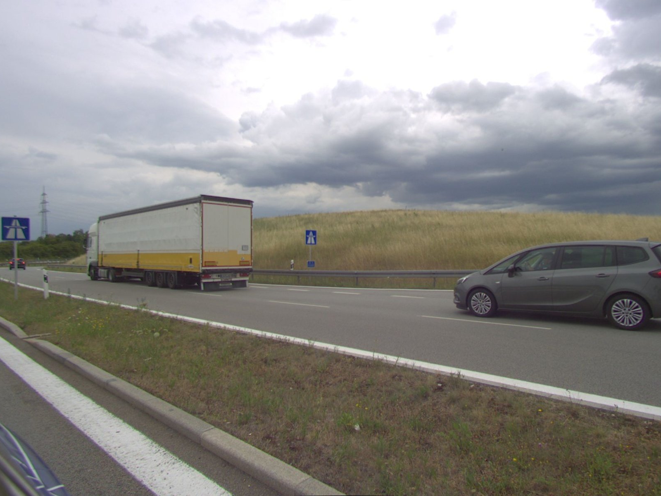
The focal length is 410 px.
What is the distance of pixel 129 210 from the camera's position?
75.4ft

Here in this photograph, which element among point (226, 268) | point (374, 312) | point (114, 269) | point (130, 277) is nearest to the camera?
point (374, 312)

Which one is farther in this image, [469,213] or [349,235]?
[469,213]

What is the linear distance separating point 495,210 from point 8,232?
4100 cm

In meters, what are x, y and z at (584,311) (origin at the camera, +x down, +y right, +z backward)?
(1.17, 4.84, -7.64)

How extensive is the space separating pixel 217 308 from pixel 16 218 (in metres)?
9.19

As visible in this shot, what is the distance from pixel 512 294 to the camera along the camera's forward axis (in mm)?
8662

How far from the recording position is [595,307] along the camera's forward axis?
7487mm

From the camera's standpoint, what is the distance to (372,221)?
144ft

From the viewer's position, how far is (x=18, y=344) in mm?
7208

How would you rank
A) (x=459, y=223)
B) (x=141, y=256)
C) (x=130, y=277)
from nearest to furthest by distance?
(x=141, y=256)
(x=130, y=277)
(x=459, y=223)

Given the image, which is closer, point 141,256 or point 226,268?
point 226,268

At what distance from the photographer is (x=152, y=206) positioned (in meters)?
21.2

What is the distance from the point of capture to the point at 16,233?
50.2 feet

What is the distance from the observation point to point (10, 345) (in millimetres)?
7158

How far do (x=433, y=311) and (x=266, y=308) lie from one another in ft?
15.3

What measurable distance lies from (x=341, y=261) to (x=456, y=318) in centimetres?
1940

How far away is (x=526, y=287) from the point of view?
8.40 metres

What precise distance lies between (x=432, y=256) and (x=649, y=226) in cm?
1570

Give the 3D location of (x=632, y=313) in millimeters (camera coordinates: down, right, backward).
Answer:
(1142, 5426, -7181)

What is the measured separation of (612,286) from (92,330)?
9.83 m

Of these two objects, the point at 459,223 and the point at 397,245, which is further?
the point at 459,223

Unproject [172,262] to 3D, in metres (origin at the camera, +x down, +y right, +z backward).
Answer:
(0.64, -7.28, -19.43)
